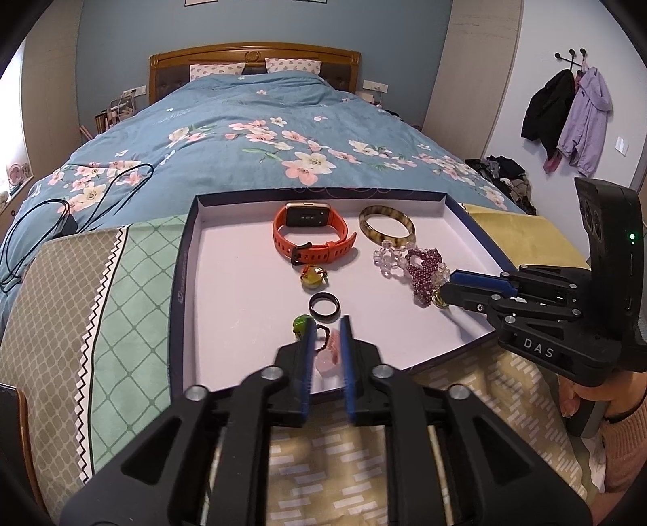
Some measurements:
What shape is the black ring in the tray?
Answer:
Round, with an open center
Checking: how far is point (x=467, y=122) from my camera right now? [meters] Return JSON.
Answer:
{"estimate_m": 1.677}
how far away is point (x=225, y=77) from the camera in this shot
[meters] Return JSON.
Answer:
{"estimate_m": 1.320}
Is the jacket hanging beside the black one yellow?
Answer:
No, the jacket hanging beside the black one is light purple.
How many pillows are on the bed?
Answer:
There are two pillows on the bed.
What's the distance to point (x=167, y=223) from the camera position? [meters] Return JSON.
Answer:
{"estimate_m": 0.216}
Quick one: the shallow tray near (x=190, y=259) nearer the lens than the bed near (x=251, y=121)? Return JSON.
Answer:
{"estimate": true}
